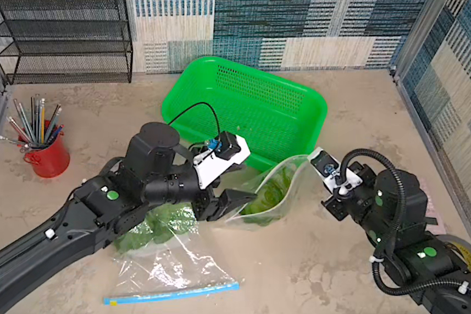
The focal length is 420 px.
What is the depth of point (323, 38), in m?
1.19
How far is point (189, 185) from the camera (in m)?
0.62
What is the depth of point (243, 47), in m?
1.20
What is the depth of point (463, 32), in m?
0.98
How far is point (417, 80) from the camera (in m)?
1.18
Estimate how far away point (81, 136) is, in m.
1.10
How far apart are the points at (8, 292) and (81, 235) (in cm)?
9.9
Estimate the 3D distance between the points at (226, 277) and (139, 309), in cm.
18.6
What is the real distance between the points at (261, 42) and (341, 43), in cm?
23.1
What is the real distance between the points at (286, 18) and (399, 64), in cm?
38.7
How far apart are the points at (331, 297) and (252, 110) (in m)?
0.49
